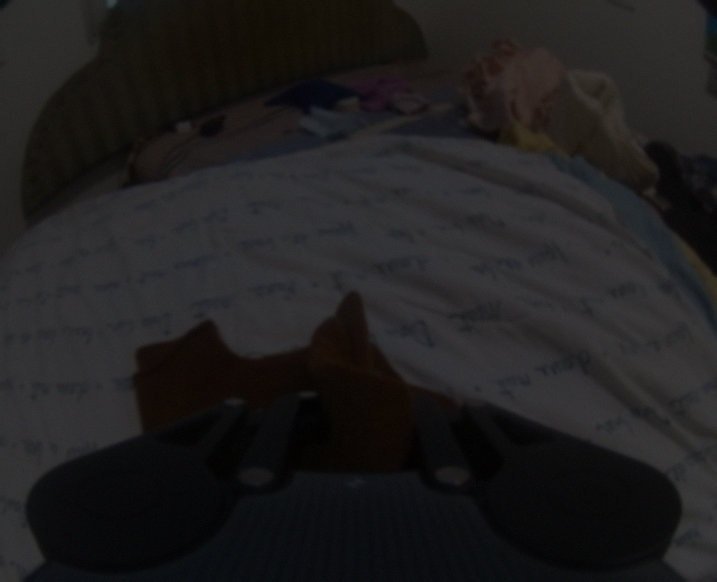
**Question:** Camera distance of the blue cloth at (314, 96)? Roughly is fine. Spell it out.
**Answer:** Eighty centimetres.

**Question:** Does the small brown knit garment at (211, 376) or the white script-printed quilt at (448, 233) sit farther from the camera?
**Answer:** The white script-printed quilt.

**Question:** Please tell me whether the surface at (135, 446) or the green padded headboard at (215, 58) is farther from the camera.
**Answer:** The green padded headboard at (215, 58).

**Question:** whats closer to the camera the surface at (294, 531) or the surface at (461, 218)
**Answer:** The surface at (294, 531).

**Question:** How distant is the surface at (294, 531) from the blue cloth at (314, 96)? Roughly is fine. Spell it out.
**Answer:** Ninety-seven centimetres.

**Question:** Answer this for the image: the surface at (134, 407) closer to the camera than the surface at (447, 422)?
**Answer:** No.

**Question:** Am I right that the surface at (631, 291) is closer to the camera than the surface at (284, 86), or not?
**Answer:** Yes.

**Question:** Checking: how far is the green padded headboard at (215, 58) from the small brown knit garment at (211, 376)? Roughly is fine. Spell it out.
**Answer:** One hundred twelve centimetres.

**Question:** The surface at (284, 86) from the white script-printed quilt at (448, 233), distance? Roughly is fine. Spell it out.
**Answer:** One hundred fifteen centimetres.

